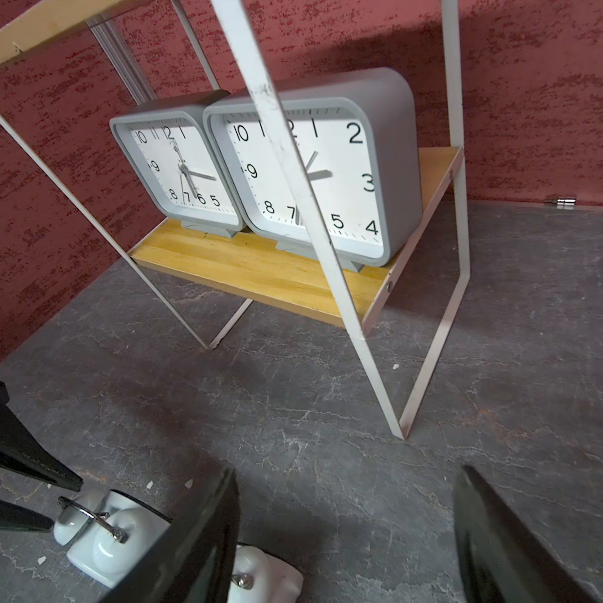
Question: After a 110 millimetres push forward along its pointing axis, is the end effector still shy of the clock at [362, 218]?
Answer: Yes.

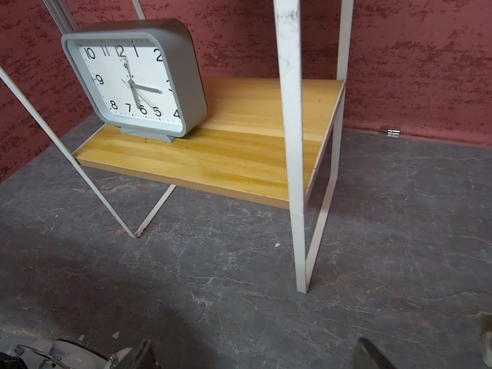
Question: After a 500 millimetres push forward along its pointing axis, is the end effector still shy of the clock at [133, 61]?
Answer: No.

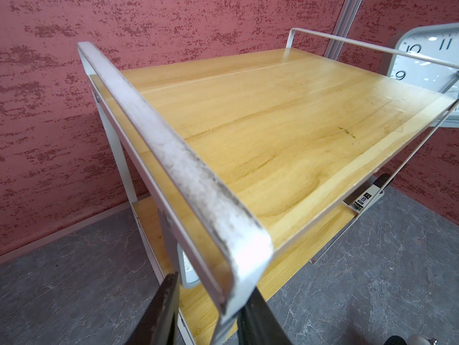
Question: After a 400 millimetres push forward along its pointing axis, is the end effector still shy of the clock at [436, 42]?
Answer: No.

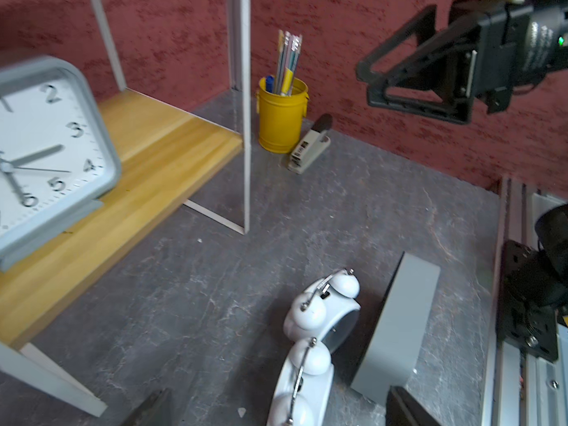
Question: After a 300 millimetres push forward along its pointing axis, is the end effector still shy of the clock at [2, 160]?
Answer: No.

